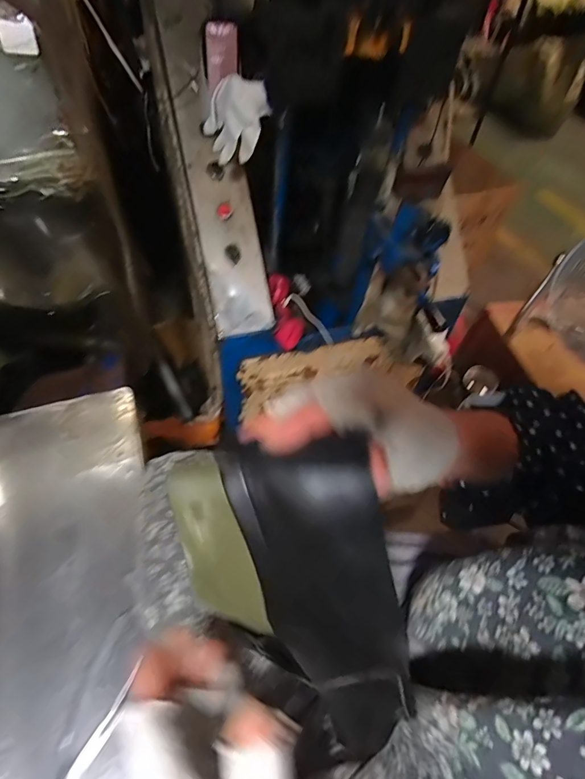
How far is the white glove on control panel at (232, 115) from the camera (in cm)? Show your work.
Opposite edges: (249, 79), (222, 167)
Actual size ≈ 16.6 cm
Apparent size = √((249 - 222)² + (167 - 79)²) = 92 px
Focal length ≈ 420 px
Depth = focal length · actual size / apparent size = 420 · 16.6 / 92 = 75.8 cm
